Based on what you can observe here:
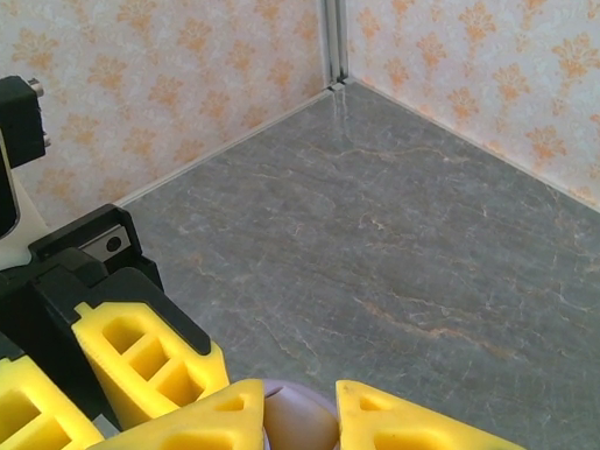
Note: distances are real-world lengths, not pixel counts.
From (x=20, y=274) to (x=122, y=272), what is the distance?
3.0 centimetres

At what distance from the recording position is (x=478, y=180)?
2.083ft

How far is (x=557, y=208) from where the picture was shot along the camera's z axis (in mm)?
583

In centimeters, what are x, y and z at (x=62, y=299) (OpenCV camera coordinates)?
(-6.9, 2.1, 13.1)

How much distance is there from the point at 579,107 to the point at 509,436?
39.7 cm

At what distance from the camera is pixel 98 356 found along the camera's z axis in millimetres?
124

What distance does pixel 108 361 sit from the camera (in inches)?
4.84

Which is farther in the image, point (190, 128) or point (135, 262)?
point (190, 128)

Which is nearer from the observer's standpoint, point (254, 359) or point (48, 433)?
point (48, 433)

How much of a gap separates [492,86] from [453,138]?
0.308ft

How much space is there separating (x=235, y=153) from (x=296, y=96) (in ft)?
0.739

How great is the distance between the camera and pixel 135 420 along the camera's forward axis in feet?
0.416

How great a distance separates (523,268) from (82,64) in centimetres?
63.8

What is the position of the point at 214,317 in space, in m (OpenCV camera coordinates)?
(-0.100, 0.109, 0.537)

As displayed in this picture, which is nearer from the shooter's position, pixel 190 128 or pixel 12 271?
pixel 12 271

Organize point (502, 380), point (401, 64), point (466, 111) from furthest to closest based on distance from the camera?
1. point (401, 64)
2. point (466, 111)
3. point (502, 380)

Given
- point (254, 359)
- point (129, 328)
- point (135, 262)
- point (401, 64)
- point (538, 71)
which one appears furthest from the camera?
point (401, 64)

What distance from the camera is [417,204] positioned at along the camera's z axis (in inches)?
24.33

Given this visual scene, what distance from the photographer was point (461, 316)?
496 millimetres

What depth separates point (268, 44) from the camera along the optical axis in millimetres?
800

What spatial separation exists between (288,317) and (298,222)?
15.1 centimetres

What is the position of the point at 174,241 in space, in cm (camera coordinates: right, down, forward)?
(-17.4, 2.3, 63.0)

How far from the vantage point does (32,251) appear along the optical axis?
15.0 centimetres
